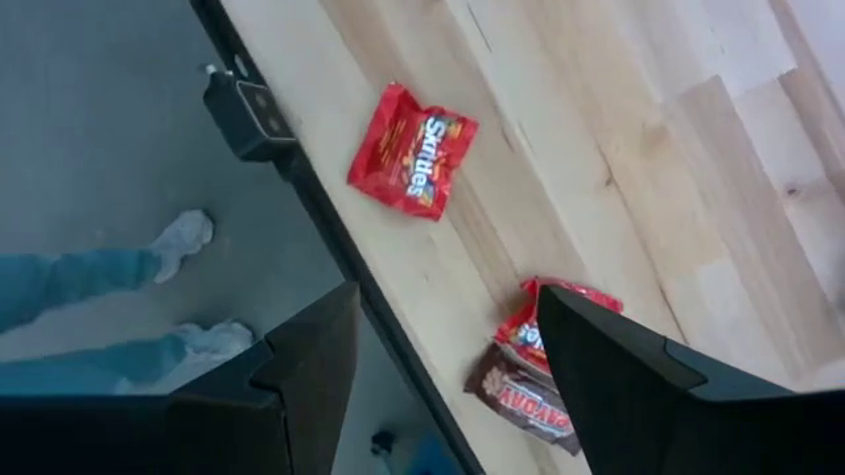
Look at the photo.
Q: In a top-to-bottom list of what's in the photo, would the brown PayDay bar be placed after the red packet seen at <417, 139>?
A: Yes
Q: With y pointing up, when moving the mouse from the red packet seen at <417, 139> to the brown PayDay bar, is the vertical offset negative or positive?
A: Negative
